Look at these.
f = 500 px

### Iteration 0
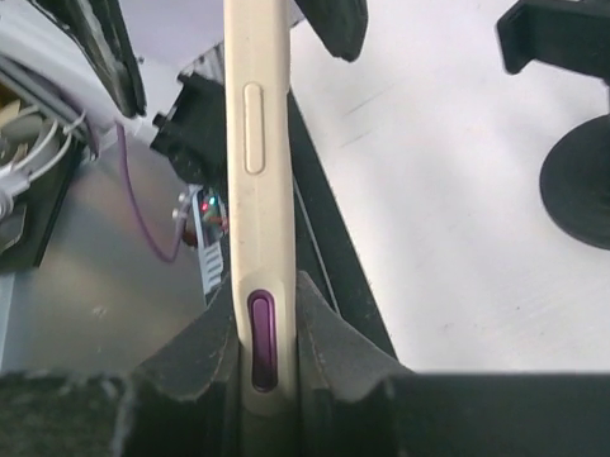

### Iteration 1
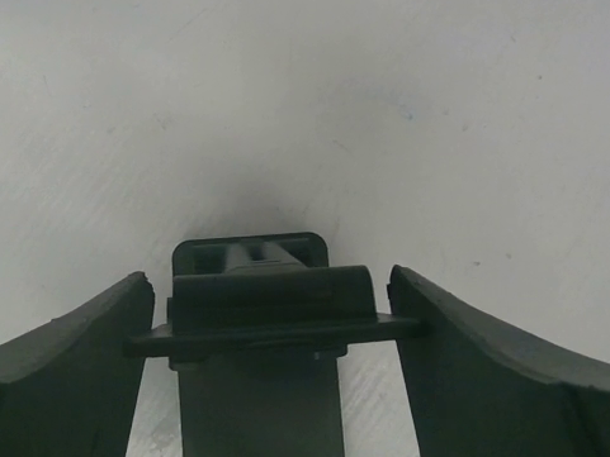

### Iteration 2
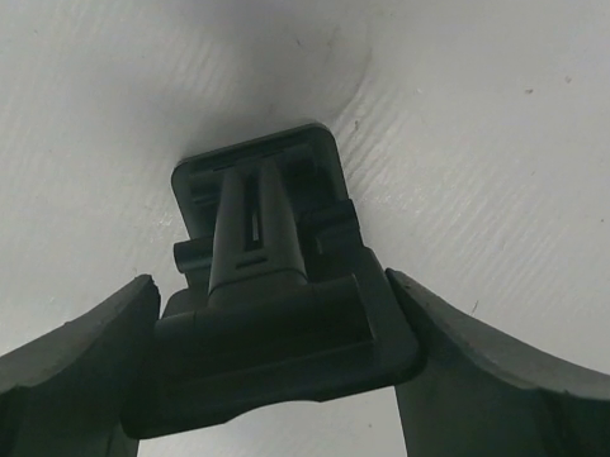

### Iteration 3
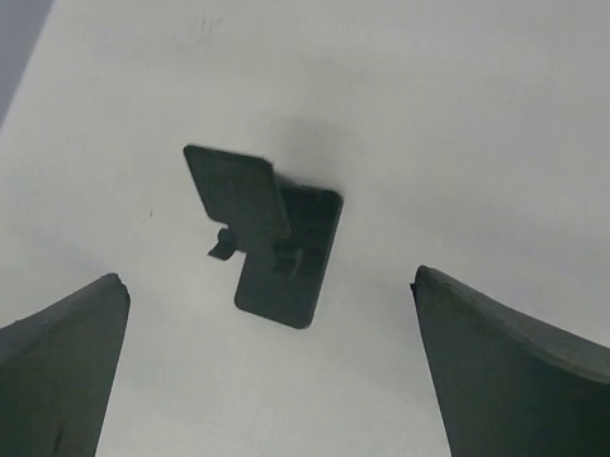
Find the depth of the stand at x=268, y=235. 33.9cm
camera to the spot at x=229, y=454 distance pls 39.7cm
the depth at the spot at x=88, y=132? 53.8cm
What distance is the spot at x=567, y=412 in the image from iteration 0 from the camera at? 3.4cm
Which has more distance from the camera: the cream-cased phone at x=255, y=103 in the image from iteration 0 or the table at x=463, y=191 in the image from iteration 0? The table
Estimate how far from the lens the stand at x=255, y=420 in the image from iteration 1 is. 21.0cm
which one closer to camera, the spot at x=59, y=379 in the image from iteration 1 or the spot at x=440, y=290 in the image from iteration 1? The spot at x=59, y=379 in the image from iteration 1
